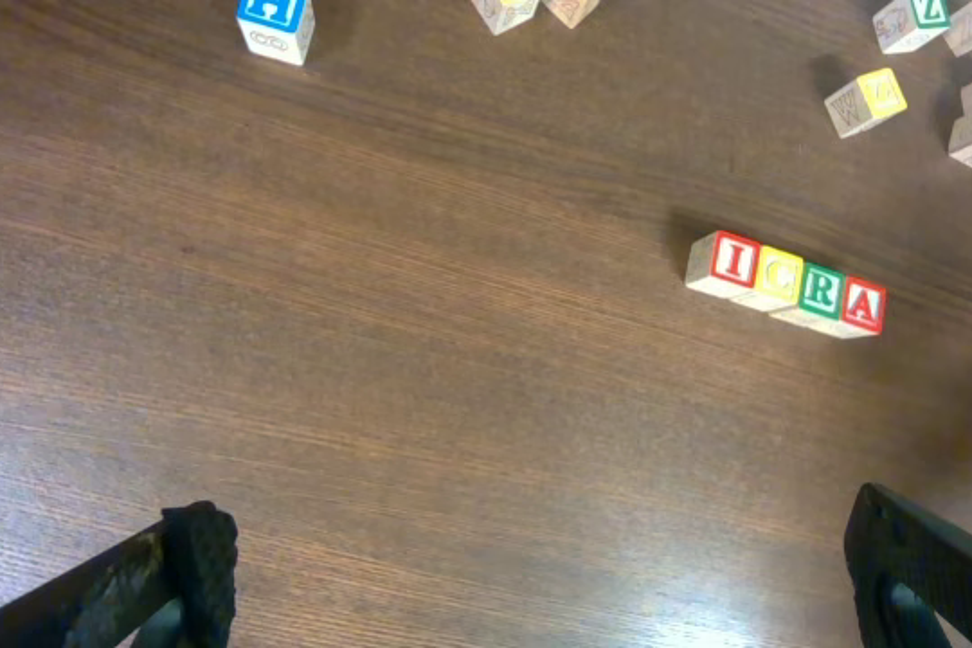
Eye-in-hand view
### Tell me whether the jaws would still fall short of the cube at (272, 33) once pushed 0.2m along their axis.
Yes

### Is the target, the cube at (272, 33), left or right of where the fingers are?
Left

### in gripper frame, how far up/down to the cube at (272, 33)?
Up 0.076m

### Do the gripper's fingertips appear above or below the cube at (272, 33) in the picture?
Below

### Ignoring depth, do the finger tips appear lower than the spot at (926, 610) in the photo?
No

